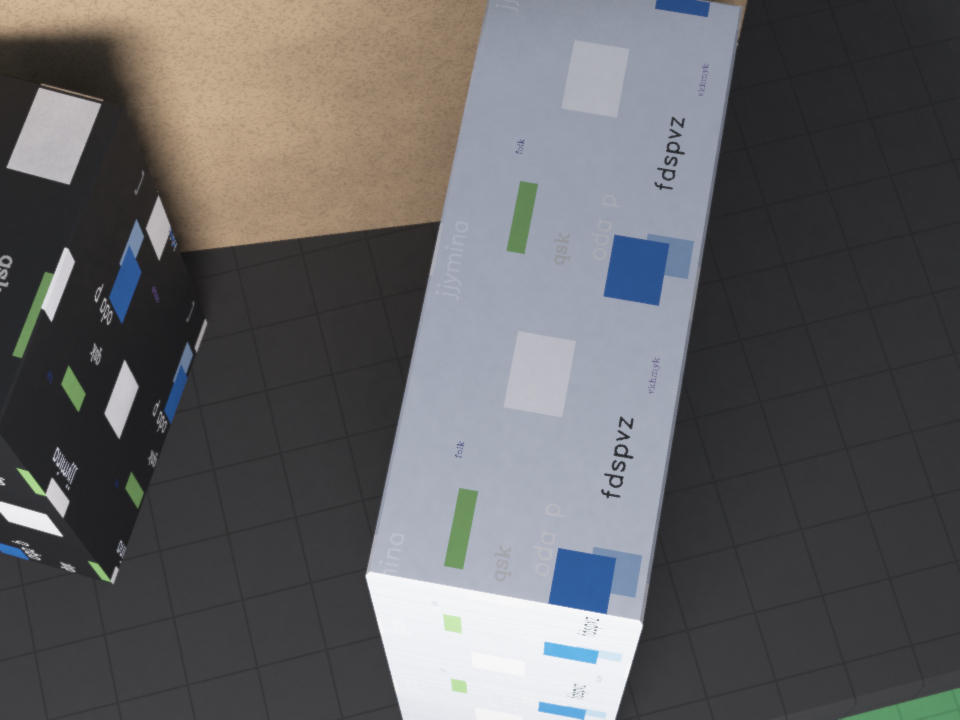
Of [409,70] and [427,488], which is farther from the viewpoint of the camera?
[409,70]

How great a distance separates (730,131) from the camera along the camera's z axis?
0.741 meters

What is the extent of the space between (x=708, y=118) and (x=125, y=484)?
254mm

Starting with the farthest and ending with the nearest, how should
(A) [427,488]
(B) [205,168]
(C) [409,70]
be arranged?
(B) [205,168] → (C) [409,70] → (A) [427,488]

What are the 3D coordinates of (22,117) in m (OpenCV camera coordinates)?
(-0.125, -0.066, 0.558)

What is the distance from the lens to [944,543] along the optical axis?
2.258 ft

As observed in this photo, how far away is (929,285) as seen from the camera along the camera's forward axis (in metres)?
0.720

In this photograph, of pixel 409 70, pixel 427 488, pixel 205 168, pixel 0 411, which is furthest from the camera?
pixel 205 168

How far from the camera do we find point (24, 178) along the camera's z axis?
552 millimetres

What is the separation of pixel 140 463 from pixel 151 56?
15.0 cm

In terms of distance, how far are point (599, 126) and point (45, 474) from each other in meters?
0.191

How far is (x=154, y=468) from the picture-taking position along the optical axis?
69.9cm

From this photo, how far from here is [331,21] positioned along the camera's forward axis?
0.589m

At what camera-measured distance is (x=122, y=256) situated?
0.596 m

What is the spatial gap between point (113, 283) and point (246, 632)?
14.5 cm

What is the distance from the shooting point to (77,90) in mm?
608

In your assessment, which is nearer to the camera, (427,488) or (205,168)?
(427,488)

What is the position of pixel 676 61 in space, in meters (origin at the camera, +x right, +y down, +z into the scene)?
(0.050, -0.075, 0.516)

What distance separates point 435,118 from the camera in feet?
2.147

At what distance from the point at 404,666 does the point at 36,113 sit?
183 mm

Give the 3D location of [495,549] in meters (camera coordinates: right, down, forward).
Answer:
(0.004, 0.044, 0.473)

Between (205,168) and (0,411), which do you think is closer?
(0,411)

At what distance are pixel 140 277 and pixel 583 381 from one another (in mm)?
187
